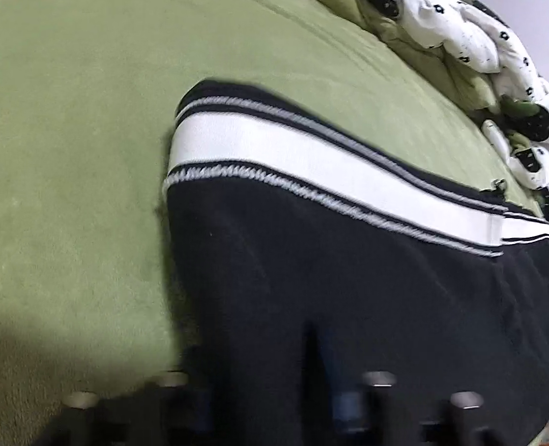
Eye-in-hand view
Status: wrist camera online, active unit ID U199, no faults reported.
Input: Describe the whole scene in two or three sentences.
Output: A black piece of fabric, apparently a garment, with a wide white band and thin white stripes along its edge lies on a green cloth surface. White fabric with dark prints is bunched up in the top right corner. Blurry dark shapes with pale spots appear along the bottom edge of the photo.
Input: Tell me whether point (352,287) is closer to the camera than point (430,204). (yes/no)
Output: Yes
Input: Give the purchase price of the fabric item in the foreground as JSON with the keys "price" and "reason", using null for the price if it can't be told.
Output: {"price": null, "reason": "The photo does not show what the item cost."}
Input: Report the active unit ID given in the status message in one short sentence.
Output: The active unit ID is U199.
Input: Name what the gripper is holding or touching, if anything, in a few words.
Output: Nothing clearly held; contact can't be confirmed
Input: Taking the green bed sheet located at (32,150) as the reference, how far behind it is point (468,241) in depth?
Output: About 93 mm
Input: Point (103,276): less than 140 mm from camera? (yes/no)
Output: Yes
Input: Give the depth of point (408,3) relative to the camera.
Output: About 504 mm
